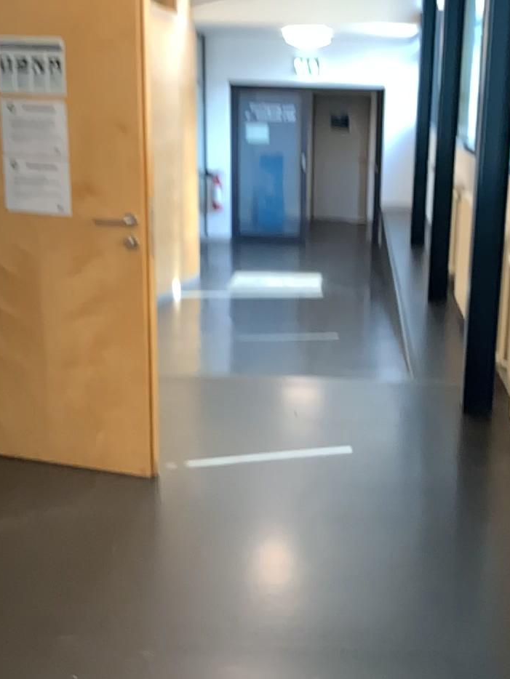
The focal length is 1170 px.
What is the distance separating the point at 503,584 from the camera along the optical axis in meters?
3.73

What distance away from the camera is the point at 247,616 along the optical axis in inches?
137

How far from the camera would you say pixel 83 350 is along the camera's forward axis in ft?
15.8

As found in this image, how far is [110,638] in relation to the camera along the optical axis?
3.34 m

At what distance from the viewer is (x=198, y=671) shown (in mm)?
3155

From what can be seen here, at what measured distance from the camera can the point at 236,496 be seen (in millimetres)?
4524

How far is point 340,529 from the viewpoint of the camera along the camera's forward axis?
4.18 meters

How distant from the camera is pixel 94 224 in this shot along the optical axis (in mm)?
4680

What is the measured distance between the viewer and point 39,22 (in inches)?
182

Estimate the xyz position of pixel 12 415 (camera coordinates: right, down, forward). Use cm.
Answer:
(-103, 33, 502)
